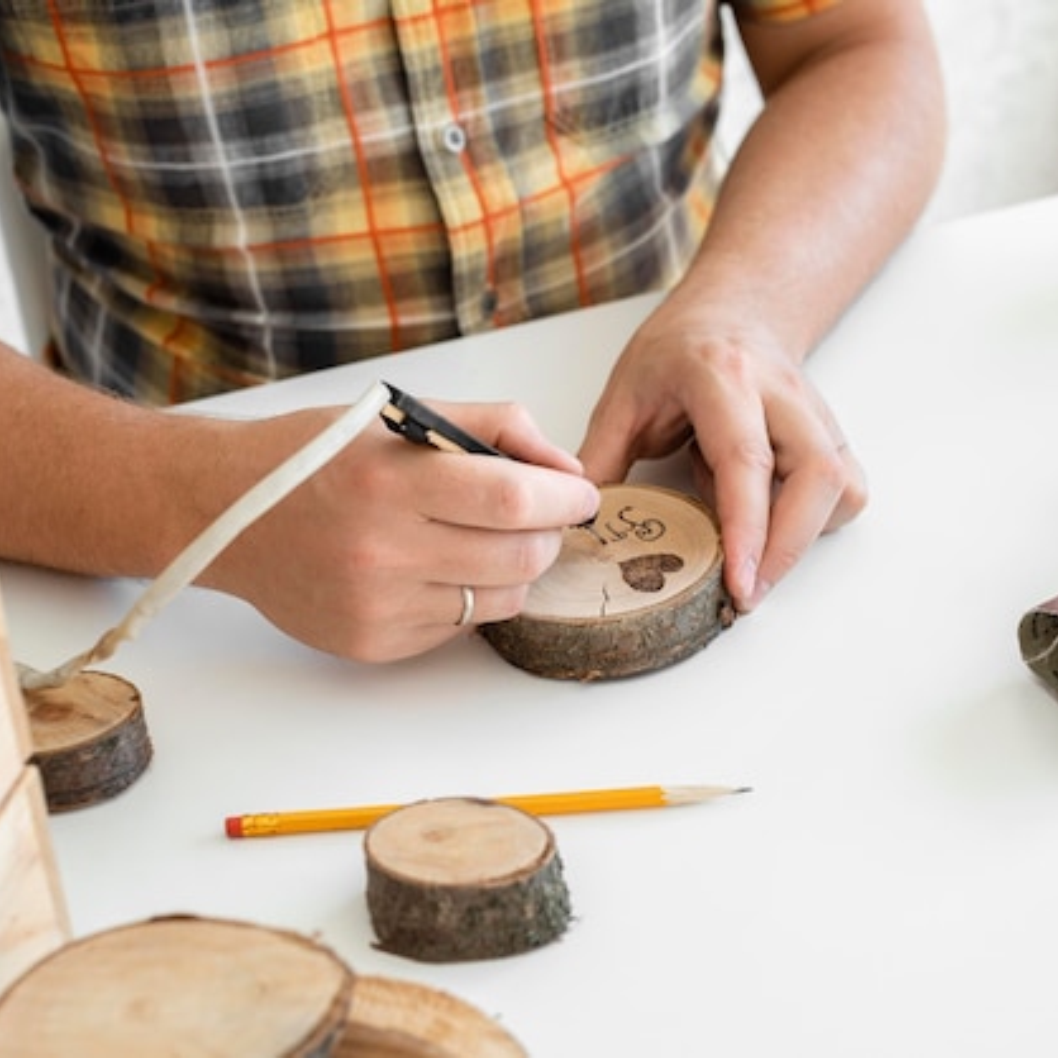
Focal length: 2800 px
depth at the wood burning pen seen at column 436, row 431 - 1.04 metres.
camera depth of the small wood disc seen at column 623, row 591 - 1.08 metres.
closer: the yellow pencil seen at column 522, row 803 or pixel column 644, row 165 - The yellow pencil seen at column 522, row 803.
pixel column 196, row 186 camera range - 1.34 metres.
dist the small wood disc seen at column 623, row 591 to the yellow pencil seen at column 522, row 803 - 0.12 metres.
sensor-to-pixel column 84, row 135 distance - 1.34 metres.
